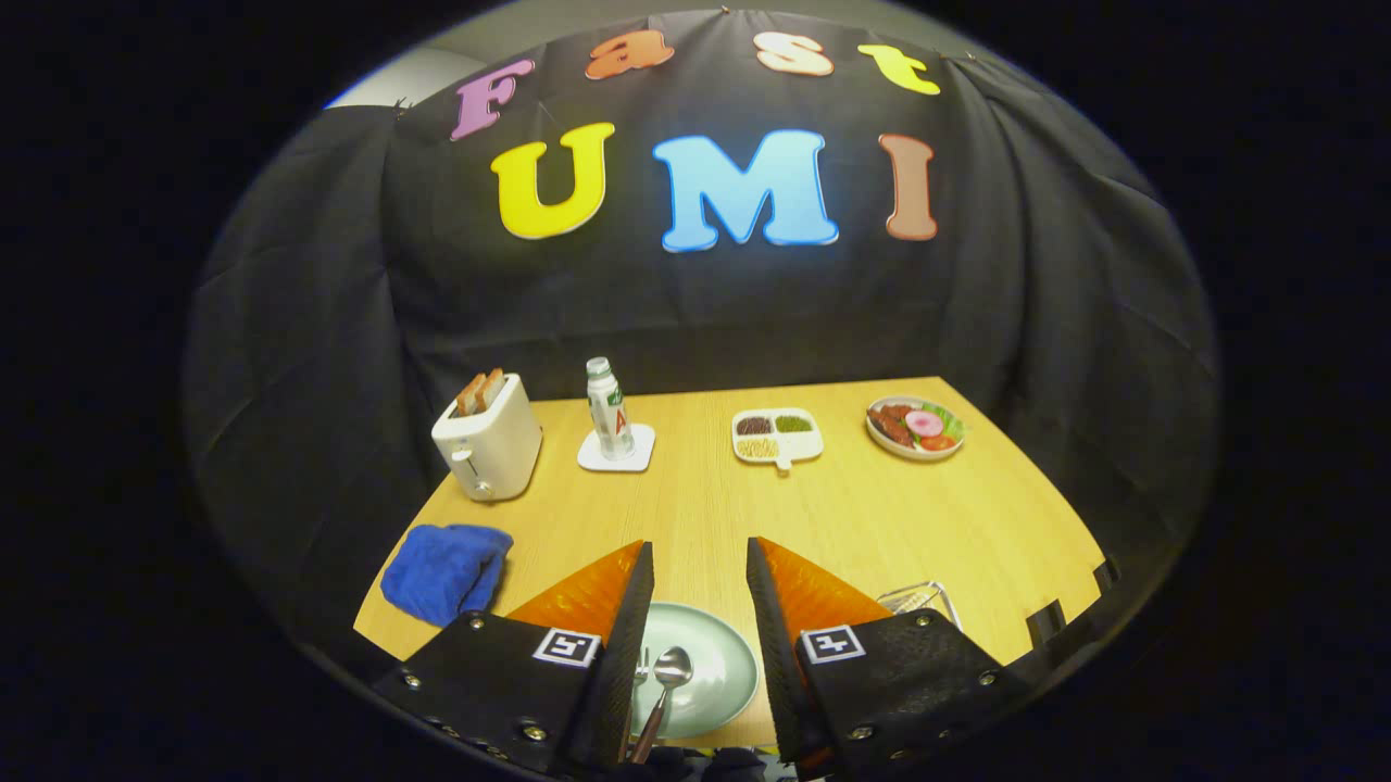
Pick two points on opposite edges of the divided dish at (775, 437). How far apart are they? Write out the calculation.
True size ≈ 16.9 cm
Edge pixels: (731, 440), (823, 440)
Size in the image = 823 - 731 = 92 px
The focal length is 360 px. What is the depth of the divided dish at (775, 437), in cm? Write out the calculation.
Distance = focal length * true size / size in the image = 360 * 16.9 / 92 = 66.1 cm
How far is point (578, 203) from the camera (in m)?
0.604
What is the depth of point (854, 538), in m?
0.423
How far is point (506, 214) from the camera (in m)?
0.596
